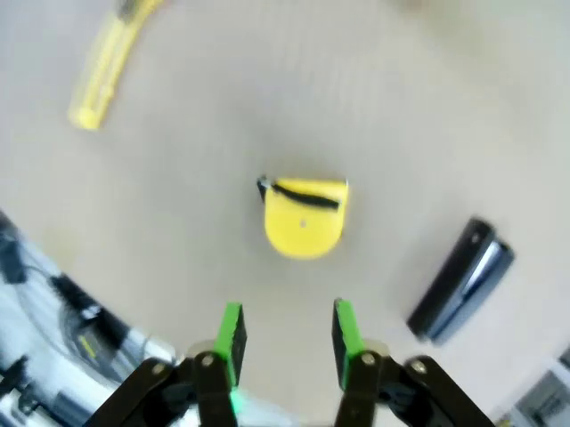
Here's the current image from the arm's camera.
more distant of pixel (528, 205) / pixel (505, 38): pixel (528, 205)
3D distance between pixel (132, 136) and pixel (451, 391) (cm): 25.9
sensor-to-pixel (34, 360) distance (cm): 47.1
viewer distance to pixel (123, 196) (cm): 24.5
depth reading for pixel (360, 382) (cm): 8.5
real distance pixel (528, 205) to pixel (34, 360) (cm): 83.6
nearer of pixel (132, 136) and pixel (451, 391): pixel (451, 391)
